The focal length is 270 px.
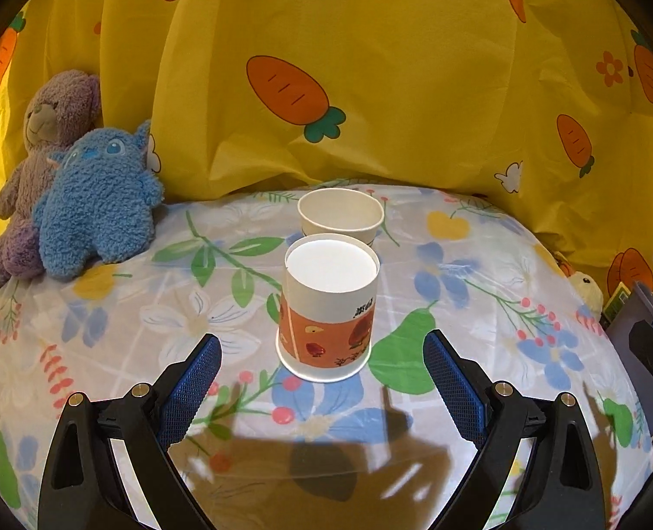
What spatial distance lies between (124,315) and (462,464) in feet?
0.97

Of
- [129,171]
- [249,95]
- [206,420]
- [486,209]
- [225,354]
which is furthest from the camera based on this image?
[486,209]

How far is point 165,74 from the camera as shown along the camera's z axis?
18.9 centimetres

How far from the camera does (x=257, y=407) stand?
14.9 cm

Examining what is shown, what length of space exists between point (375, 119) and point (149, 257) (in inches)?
13.30

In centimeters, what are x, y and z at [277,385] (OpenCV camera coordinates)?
(-3.3, 8.2, 16.3)

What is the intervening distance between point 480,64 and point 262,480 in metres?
0.44

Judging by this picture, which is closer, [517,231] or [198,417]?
[198,417]

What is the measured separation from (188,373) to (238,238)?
0.710 ft

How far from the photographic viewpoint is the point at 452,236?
314mm

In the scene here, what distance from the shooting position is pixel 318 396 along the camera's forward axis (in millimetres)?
160

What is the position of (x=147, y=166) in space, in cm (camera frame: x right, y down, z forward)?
(-23.9, -13.2, 27.4)

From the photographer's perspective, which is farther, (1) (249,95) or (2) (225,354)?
(1) (249,95)

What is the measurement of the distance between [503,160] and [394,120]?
169mm

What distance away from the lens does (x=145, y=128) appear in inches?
10.19

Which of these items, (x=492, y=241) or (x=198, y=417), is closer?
(x=198, y=417)

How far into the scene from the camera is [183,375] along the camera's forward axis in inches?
3.04

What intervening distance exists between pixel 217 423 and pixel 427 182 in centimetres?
39.9

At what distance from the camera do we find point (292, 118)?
335mm

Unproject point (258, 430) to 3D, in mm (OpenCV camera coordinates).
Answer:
(-42, 103, 136)

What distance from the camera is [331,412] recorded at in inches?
5.94

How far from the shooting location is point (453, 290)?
0.812 ft

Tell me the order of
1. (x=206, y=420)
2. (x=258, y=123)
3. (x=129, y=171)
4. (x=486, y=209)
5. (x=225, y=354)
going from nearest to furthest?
1. (x=206, y=420)
2. (x=225, y=354)
3. (x=129, y=171)
4. (x=258, y=123)
5. (x=486, y=209)
